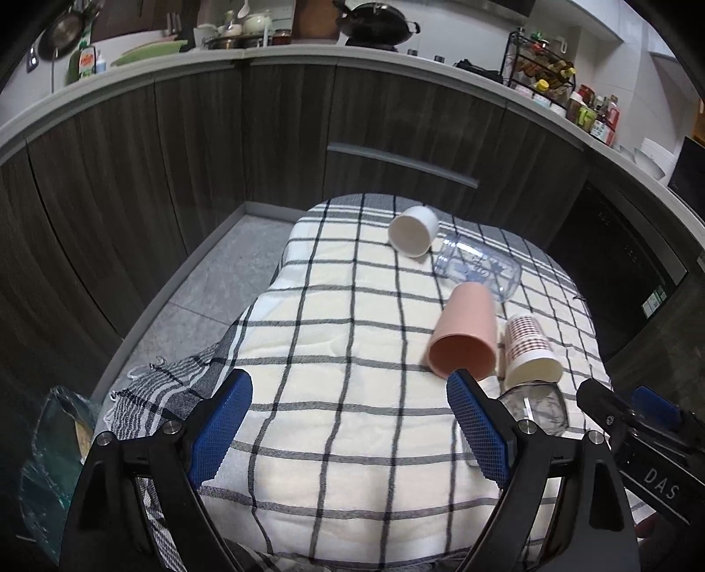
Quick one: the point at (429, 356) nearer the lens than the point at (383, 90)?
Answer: Yes
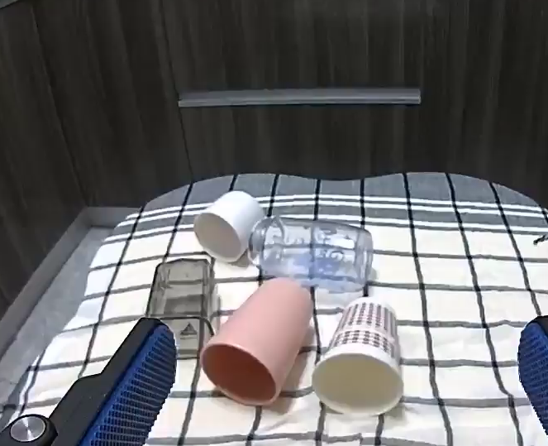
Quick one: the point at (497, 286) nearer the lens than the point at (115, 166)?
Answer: Yes
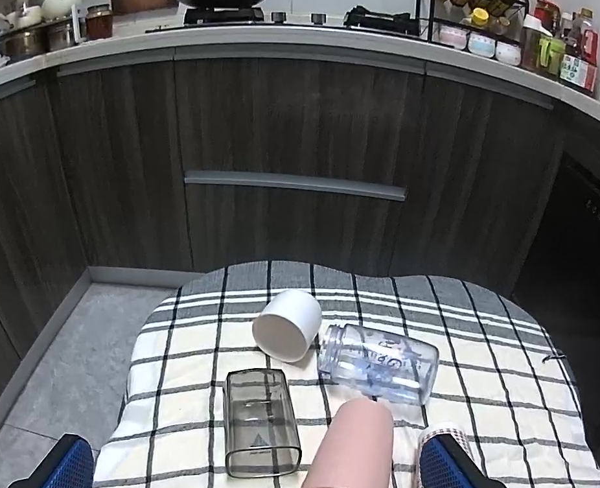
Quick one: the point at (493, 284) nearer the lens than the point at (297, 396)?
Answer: No
